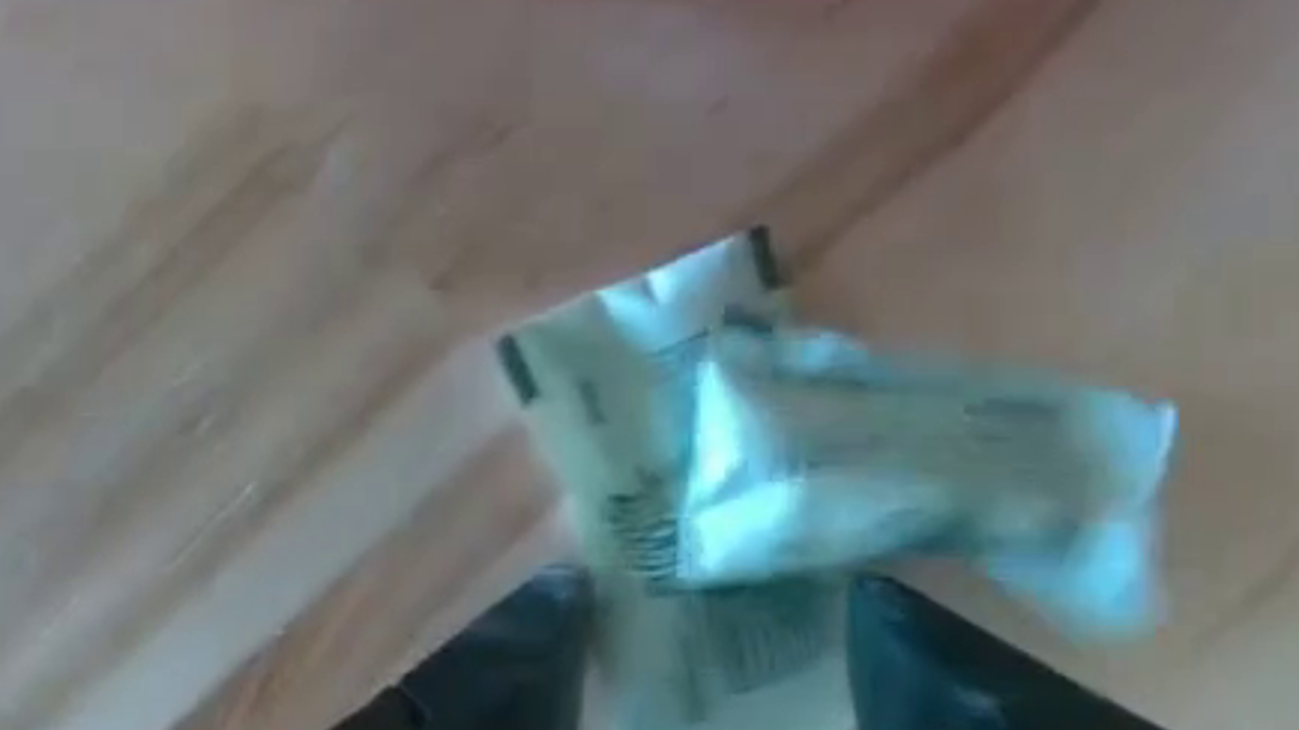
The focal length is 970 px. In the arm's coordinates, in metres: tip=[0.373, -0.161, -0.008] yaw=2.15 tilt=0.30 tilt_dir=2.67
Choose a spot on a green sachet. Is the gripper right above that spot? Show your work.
Green sachet: pixel (701, 701)
Spot straight below the gripper: (725, 624)
Error right in the picture: about -0.006 m
Error up in the picture: about -0.005 m
Picture right, in the arm's axes = (cos(yaw), sin(yaw)) = (cos(2.15), sin(2.15)) = (-0.547, 0.837)
Picture up, in the arm's axes = (-sin(yaw), cos(yaw)) = (-0.837, -0.547)
Move = error right * picture right + error up * picture up = -0.006 * (-0.547, 0.837) + (-0.005) * (-0.837, -0.547) = (0.007, -0.002) m
Target = tip + move = (0.373, -0.161) + (0.007, -0.002) = (0.380, -0.163) m
Length of the move = sqrt(0.007^2 + (-0.002)^2) = 0.007 m
Lined up (within 0.02 m)? 0.007 < 0.02, so yes
